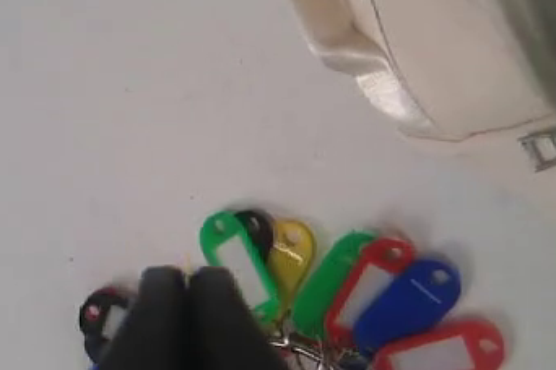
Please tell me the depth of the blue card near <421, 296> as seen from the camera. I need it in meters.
0.296 meters
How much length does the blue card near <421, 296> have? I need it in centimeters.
4.6 centimeters
